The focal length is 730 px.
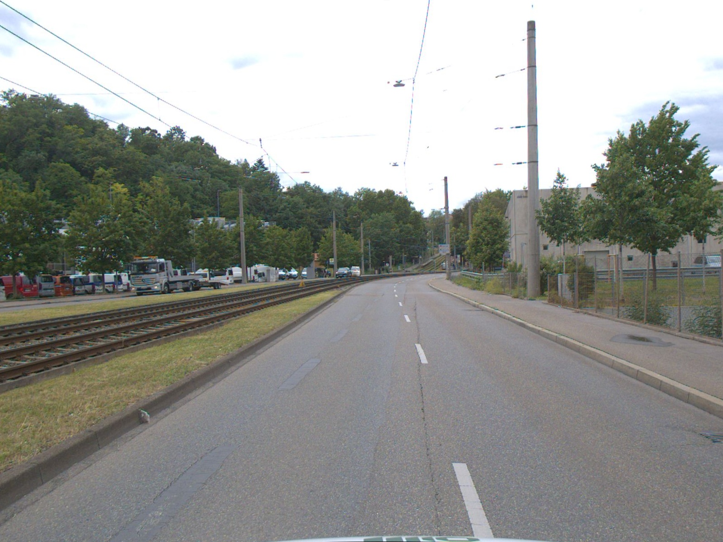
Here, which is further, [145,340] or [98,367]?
[145,340]

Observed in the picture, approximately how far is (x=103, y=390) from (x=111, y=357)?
11.7ft

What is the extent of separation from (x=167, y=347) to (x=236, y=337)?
1621 mm

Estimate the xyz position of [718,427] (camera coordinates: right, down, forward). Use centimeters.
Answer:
(359, 150, 724)

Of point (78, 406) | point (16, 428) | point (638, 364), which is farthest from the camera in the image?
point (638, 364)

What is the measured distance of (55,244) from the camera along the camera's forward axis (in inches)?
1903

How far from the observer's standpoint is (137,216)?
196 feet

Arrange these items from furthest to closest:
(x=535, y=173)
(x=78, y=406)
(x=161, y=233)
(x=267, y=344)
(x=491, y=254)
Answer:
1. (x=161, y=233)
2. (x=491, y=254)
3. (x=535, y=173)
4. (x=267, y=344)
5. (x=78, y=406)

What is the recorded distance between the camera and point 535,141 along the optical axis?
1340 inches

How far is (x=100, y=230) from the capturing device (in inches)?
2347

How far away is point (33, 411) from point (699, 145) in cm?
3389

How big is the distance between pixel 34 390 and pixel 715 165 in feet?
110

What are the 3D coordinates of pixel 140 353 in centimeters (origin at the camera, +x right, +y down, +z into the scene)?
(-384, 137, 1284)

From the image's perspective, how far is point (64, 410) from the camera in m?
7.64

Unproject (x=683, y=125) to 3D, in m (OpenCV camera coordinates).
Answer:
(15.54, -6.71, 34.73)

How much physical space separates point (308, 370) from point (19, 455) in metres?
5.68

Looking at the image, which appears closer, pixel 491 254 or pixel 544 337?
pixel 544 337

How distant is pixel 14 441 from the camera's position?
241 inches

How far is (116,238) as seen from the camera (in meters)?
57.2

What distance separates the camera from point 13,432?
6599 mm

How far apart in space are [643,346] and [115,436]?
31.5 feet

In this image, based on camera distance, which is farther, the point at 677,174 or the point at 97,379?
the point at 677,174

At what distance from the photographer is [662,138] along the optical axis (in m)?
34.4
